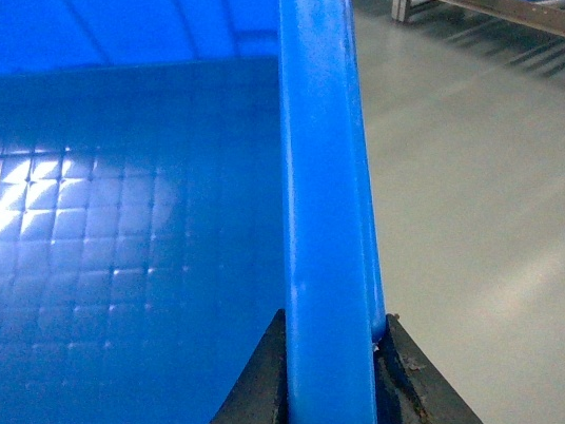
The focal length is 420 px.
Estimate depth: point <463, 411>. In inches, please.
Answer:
2.6 inches
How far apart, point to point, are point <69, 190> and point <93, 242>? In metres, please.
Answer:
0.041 metres
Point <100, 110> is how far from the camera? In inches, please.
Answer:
11.3 inches
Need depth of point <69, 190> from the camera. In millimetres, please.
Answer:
270 millimetres
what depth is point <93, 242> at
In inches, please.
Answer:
10.0 inches
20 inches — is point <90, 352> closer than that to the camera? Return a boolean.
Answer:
True
